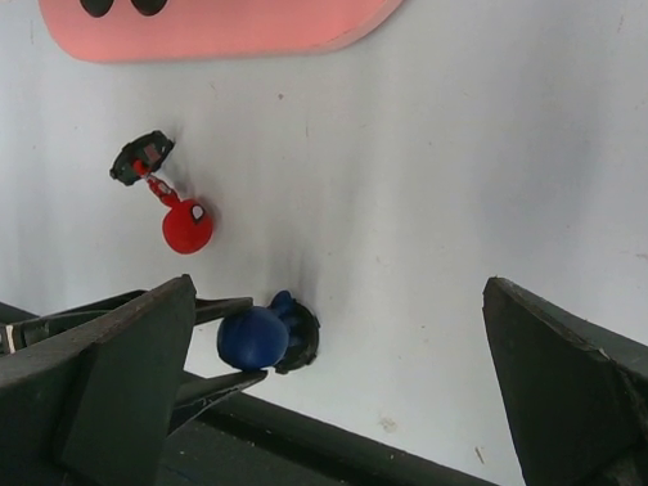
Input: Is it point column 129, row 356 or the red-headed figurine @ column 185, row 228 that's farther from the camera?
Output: the red-headed figurine @ column 185, row 228
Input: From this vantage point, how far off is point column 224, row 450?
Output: about 455 mm
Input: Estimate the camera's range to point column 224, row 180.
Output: about 421 mm
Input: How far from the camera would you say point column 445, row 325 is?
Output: about 336 mm
